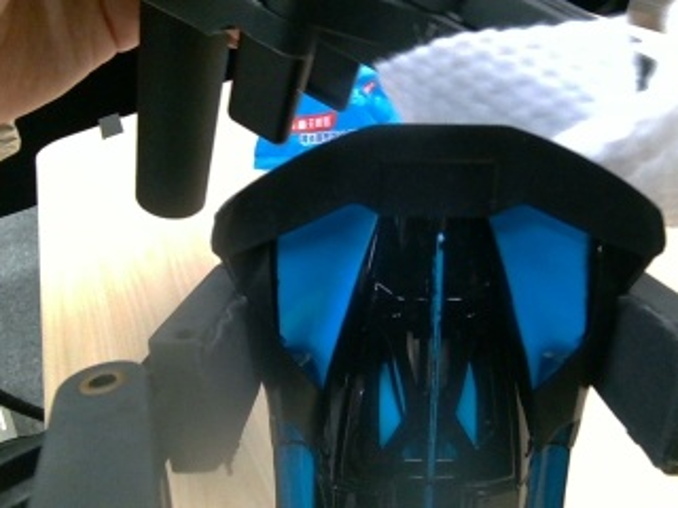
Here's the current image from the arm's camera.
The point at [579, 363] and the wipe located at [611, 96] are five centimetres apart.
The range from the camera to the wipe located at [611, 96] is eight centimetres.
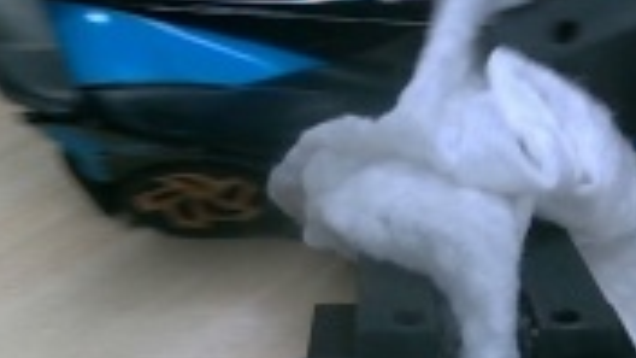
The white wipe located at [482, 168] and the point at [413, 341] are two centimetres apart.
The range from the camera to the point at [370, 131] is eight centimetres.
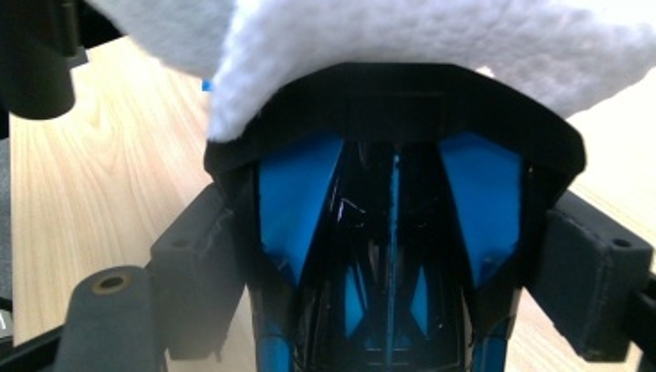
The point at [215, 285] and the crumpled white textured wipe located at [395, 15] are six centimetres apart.
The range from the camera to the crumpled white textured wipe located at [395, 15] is six centimetres.
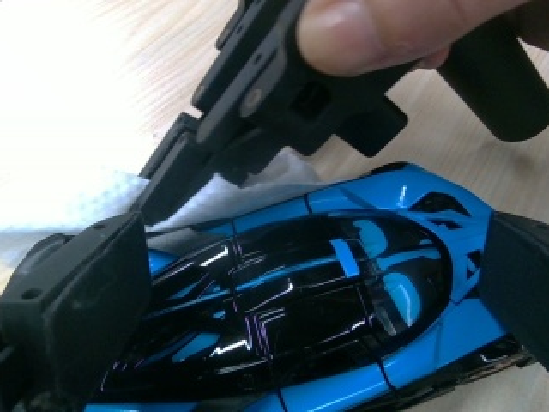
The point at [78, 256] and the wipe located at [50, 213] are six centimetres apart.
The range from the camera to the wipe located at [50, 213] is twelve centimetres.
